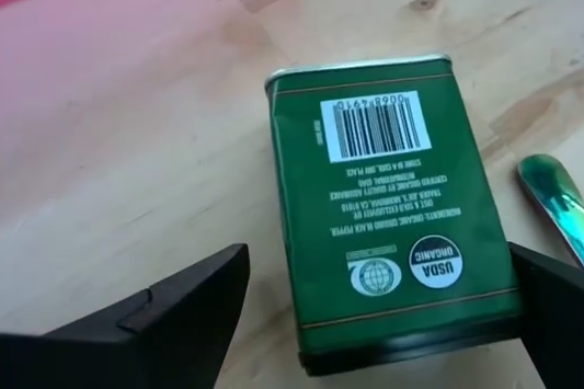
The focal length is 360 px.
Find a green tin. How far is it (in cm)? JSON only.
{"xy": [404, 284], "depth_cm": 8.3}
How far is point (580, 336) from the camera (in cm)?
7.4
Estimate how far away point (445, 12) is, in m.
0.152
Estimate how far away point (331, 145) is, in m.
0.092
